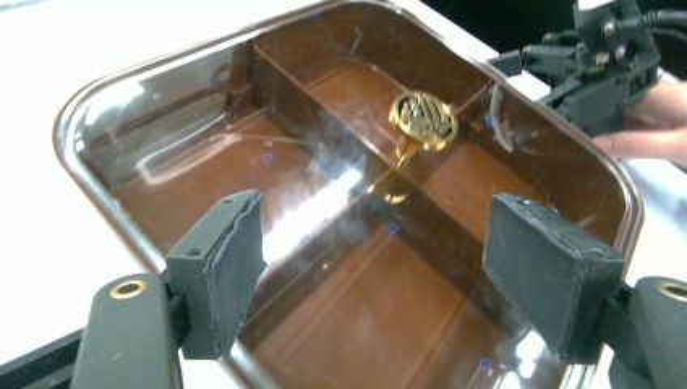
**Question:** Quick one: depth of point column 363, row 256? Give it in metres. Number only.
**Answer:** 0.216

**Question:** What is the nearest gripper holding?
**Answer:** The nearest gripper is holding nothing; its jaws are open and empty.

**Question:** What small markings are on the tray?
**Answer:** The tray has a few small blue ring-shaped marks on it.

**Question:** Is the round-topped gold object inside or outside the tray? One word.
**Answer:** Inside

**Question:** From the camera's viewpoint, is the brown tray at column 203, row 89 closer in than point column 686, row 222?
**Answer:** Yes

